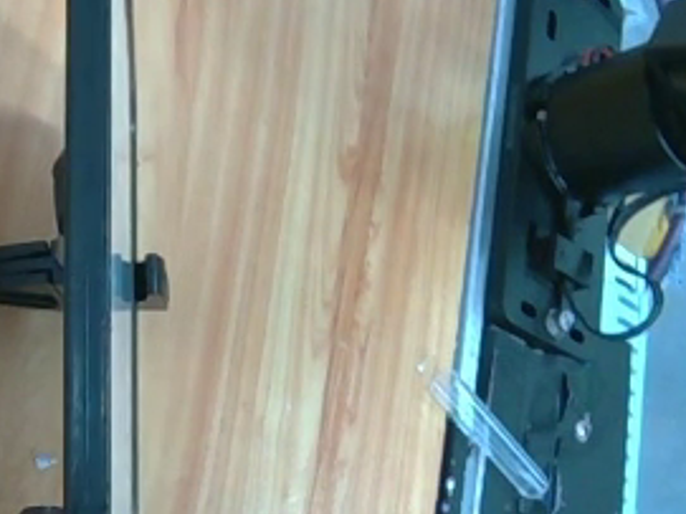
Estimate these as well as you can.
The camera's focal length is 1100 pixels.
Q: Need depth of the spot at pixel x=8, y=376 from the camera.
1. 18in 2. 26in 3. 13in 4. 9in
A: 3
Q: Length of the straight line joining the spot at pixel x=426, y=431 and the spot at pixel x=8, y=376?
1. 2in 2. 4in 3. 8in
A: 3
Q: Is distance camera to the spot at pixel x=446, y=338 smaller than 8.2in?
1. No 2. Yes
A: 1
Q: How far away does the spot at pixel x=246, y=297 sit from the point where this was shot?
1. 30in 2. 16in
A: 2
